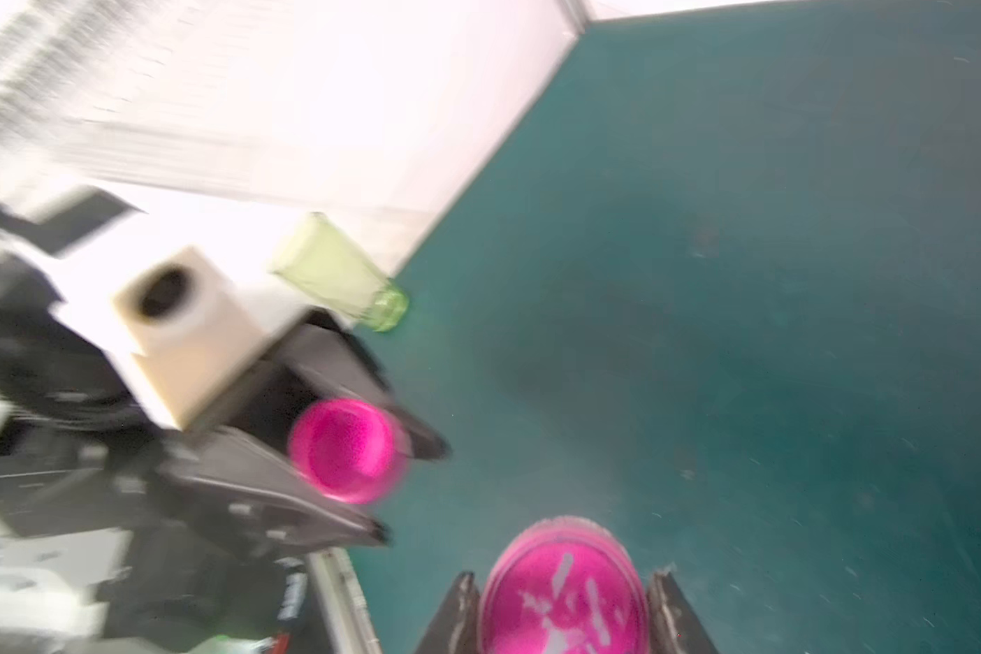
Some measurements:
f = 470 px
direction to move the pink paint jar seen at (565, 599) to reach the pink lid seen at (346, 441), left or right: left
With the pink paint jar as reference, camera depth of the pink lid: farther.
